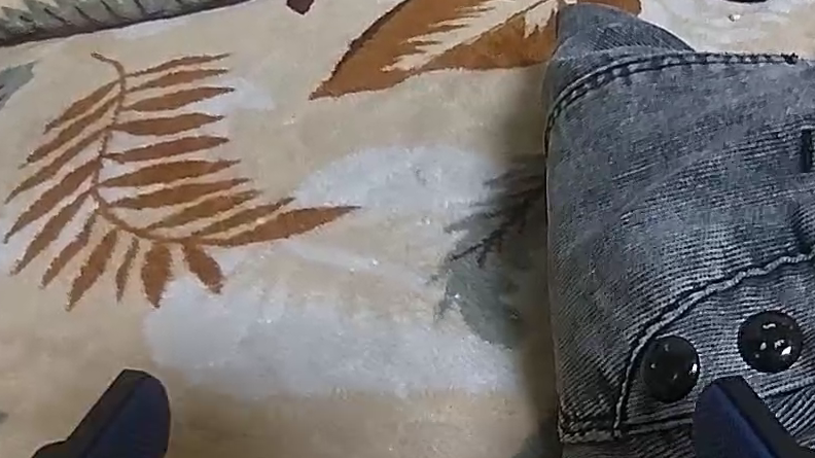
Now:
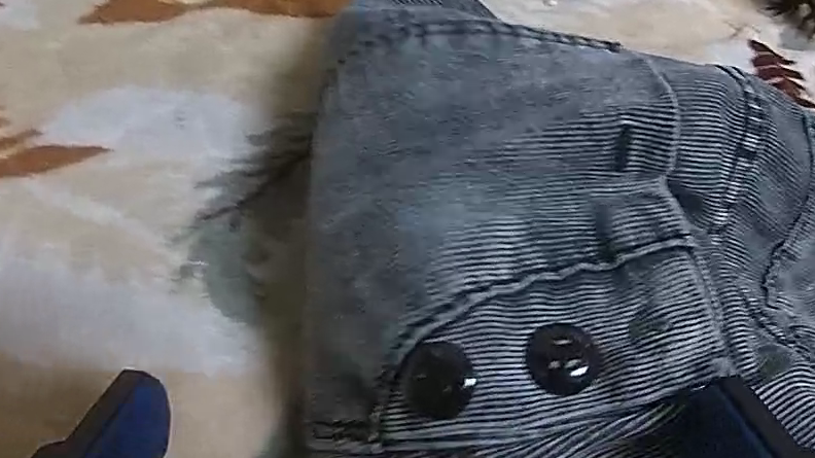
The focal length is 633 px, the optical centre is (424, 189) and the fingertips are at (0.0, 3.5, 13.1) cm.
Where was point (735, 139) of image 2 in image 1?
out of view
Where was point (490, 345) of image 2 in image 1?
[709, 335]
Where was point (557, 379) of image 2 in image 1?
[766, 359]
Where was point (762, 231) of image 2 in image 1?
out of view
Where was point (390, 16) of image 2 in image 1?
[594, 61]
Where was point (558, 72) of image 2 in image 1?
[744, 91]
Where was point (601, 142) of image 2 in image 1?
[787, 148]
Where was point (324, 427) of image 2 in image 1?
[575, 423]
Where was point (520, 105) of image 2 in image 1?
[716, 126]
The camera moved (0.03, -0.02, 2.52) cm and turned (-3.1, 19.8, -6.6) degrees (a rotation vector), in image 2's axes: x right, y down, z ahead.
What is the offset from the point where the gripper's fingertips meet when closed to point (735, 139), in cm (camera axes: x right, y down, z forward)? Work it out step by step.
Match in image 1: out of view, so can't triangulate
Estimated depth ≈ 16.6 cm
Right of the camera ≈ 8.9 cm
Down from the camera ≈ -1.5 cm
Offset = (right, down, depth) - fingertips = (8.9, -1.5, 16.6) - (0.0, 3.5, 13.1) = (8.9, -5.0, 3.5) cm
Is that point where the fingertips would close? no
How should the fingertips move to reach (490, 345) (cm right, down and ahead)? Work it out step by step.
Match in image 1: (709, 335)
Lens distortion: too large to triangulate
Estimated depth ≈ 11.5 cm
Right of the camera = (x - centre x) * depth / focal length = (490 - 424) * 11.5 / 633 = 1.2 cm
Down from the camera = (y - centre y) * depth / focal length = (345 - 189) * 11.5 / 633 = 2.8 cm
Offset = (right, down, depth) - fingertips = (1.2, 2.8, 11.5) - (0.0, 3.5, 13.1) = (1.2, -0.7, -1.6) cm
Is that point where the fingertips would close? yes
